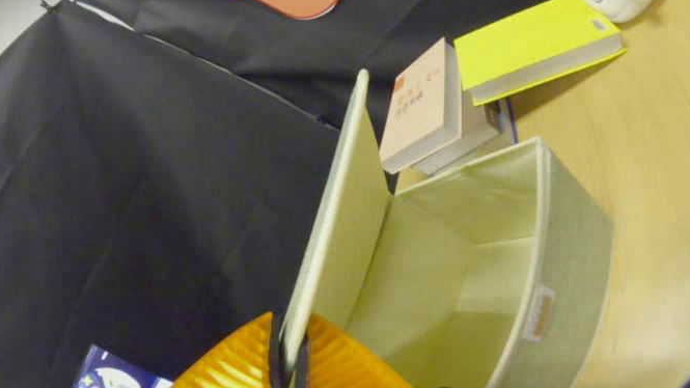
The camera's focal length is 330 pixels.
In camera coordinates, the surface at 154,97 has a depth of 89 cm.
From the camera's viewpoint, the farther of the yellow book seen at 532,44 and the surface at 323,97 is the surface at 323,97.
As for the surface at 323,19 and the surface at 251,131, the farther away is the surface at 251,131.
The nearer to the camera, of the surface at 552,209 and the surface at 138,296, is the surface at 552,209.
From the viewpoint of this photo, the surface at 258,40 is 88 cm away.
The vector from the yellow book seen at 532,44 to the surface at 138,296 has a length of 118 cm.
